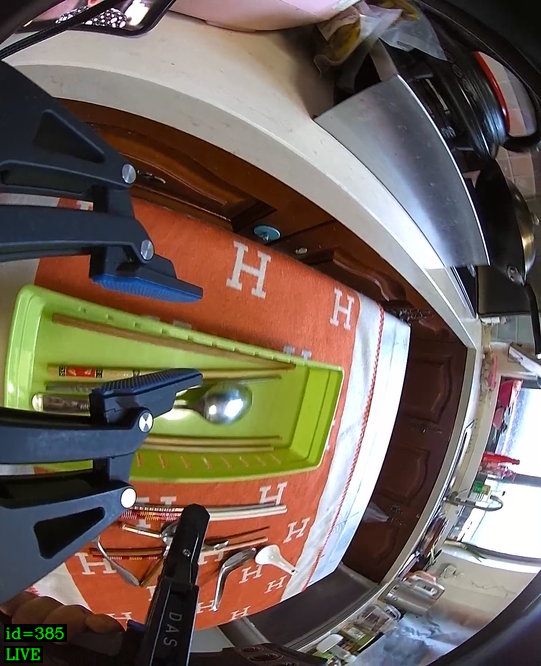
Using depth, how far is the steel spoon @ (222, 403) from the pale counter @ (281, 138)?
roughly 8.6 inches
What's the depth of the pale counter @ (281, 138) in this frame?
roughly 5.6 inches
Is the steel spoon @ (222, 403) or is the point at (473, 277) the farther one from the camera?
the point at (473, 277)
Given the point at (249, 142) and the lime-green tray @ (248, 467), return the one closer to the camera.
the point at (249, 142)
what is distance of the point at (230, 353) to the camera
roughly 9.2 inches
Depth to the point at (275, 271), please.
roughly 10.3 inches
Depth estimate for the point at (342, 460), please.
roughly 14.0 inches
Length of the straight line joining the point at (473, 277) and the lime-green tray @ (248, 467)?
roughly 31.3 inches
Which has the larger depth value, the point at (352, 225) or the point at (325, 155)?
the point at (352, 225)
